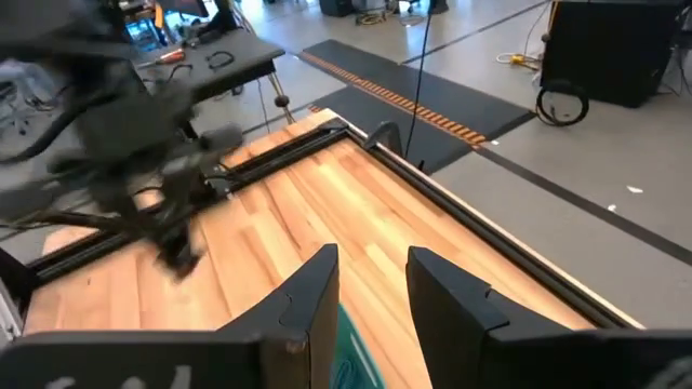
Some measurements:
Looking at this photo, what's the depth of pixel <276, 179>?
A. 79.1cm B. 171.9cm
A.
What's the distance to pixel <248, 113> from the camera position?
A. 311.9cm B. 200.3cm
A.
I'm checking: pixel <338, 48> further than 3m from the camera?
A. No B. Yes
B.
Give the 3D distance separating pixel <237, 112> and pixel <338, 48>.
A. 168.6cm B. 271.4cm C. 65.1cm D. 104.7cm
A.
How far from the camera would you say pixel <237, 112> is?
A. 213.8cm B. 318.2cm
B.
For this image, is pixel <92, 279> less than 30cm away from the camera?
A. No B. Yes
A.
